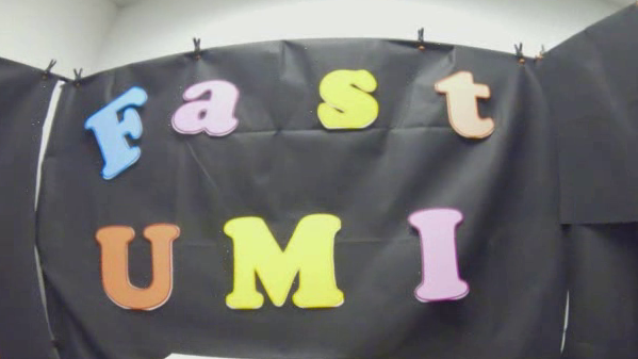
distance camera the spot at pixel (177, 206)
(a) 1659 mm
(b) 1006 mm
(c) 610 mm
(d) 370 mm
(b)

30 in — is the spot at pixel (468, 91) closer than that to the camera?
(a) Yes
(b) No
(b)

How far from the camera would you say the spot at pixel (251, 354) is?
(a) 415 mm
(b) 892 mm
(b)

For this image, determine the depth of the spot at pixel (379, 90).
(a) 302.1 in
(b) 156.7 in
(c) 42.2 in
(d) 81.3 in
(c)

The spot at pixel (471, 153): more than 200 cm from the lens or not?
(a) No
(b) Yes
(a)

